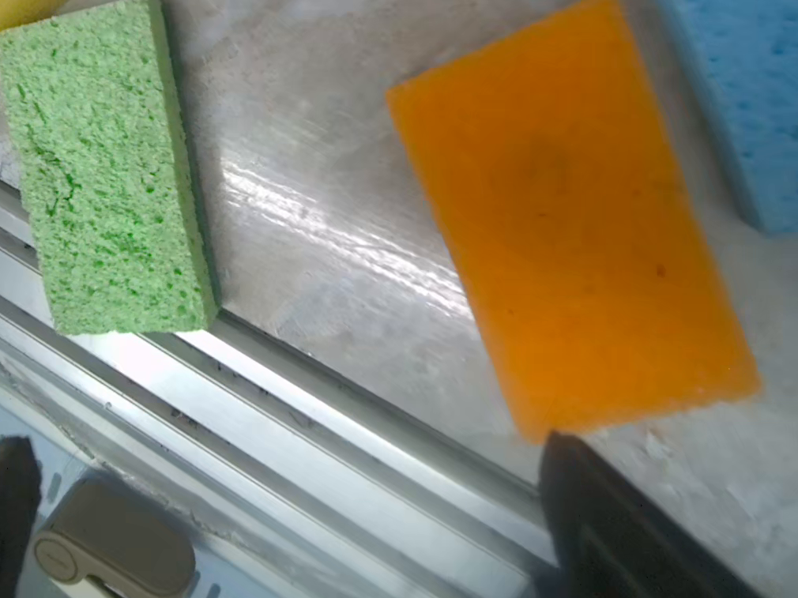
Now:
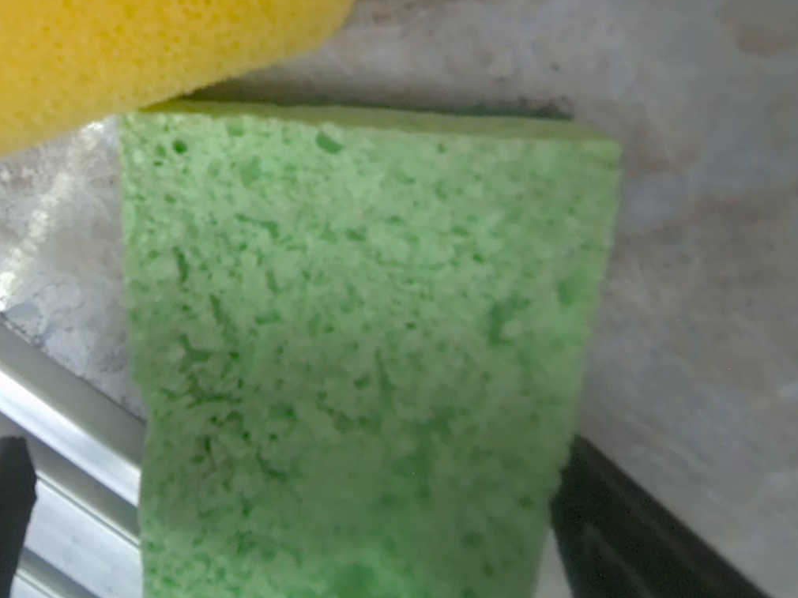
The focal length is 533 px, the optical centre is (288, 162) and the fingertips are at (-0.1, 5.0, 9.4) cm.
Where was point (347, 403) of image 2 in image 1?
[88, 135]
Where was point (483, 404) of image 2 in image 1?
[132, 117]
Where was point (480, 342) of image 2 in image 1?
[123, 90]
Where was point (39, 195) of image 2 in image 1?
out of view
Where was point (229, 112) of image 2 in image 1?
[26, 24]
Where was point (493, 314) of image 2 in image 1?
[124, 76]
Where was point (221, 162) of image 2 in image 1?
[24, 42]
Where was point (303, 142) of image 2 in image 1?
[47, 26]
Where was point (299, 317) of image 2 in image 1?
[62, 100]
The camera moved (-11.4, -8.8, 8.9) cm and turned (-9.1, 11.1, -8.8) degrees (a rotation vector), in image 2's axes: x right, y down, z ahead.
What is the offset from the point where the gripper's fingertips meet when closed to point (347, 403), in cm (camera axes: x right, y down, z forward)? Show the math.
Match in image 1: (88, 135)
Lens distortion: small
With the camera's turn undone = (88, 135) rotated by (9.1, -11.1, 8.8) degrees = (-34, -2)
Parallax in y = -2 − 403 = -405 px
Pixels from centre = -2 − 162 = -164 px
Depth = (focal length × move down − pixels from centre × move ahead) / parallax = (533 × (-8.8) − (-164) × 8.9) / (-405) = (-4690.4 − (-1459.6)) / (-405) = -3230.8 / (-405) = 8.0 cm
Right of the camera ≈ 0.9 cm
Down from the camera ≈ 3.4 cm
Offset = (right, down, depth) − fingertips = (0.9, 3.4, 8.0) − (-0.1, 5.0, 9.4) = (1.0, -1.6, -1.4) cm
Between the fingers? no
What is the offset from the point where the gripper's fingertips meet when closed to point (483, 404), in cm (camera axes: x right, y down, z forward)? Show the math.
Match in image 1: (132, 117)
Lens distortion: small
With the camera's turn undone = (132, 117) rotated by (9.1, -11.1, 8.8) degrees = (22, -12)
Parallax in x = 22 − 483 = -461 px
Pixels from centre = 22 − 288 = -266 px
Depth = (focal length × move right − pixels from centre × move ahead) / parallax = (533 × (-11.4) − (-266) × 8.9) / (-461) = (-6076.2 − (-2367.4)) / (-461) = -3708.8 / (-461) = 8.0 cm
Right of the camera ≈ 3.0 cm
Down from the camera ≈ 3.4 cm
Offset = (right, down, depth) − fingertips = (3.0, 3.4, 8.0) − (-0.1, 5.0, 9.4) = (3.1, -1.6, -1.4) cm
Between the fingers? no
